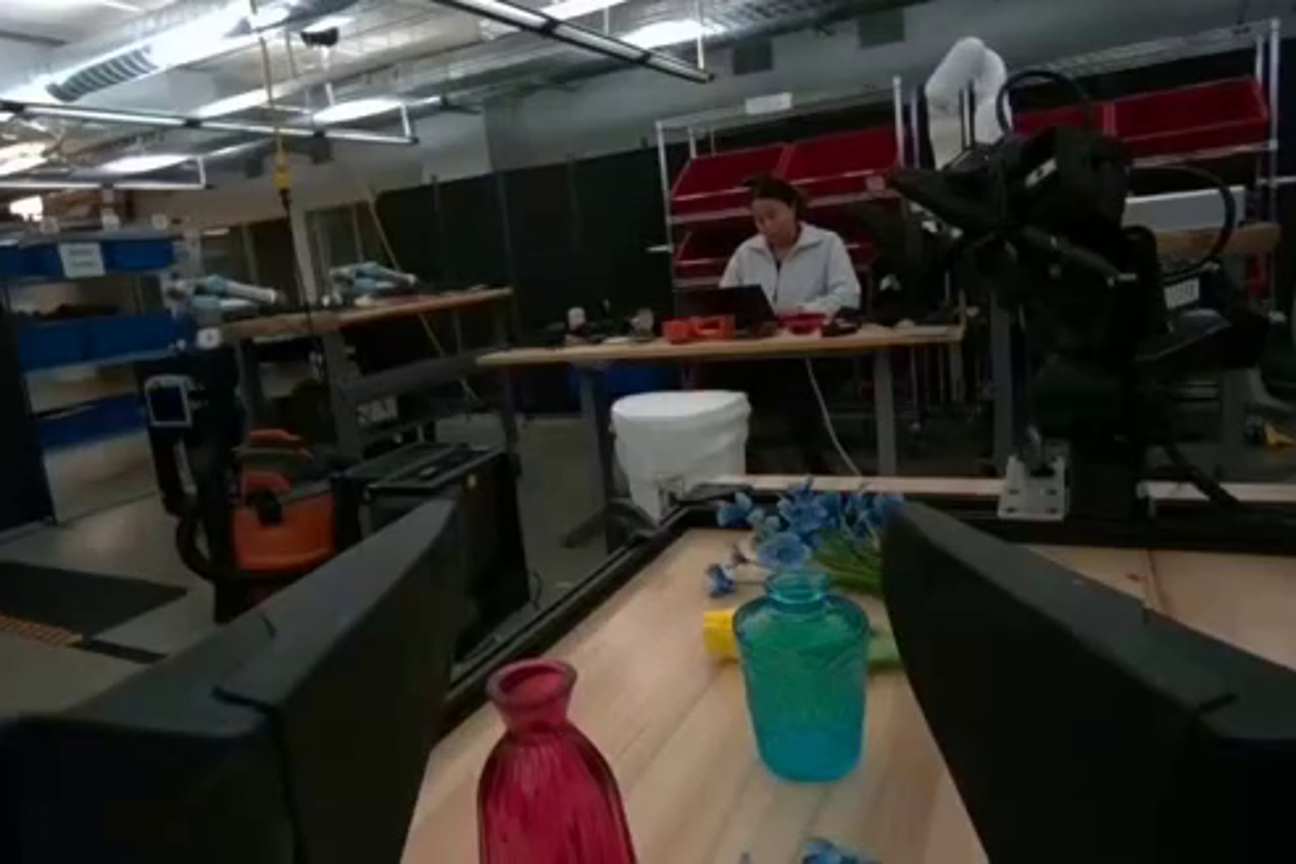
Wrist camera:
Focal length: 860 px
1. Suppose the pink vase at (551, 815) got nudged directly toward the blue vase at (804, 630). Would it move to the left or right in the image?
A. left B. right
B.
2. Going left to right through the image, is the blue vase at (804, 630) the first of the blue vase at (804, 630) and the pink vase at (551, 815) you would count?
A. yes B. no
B.
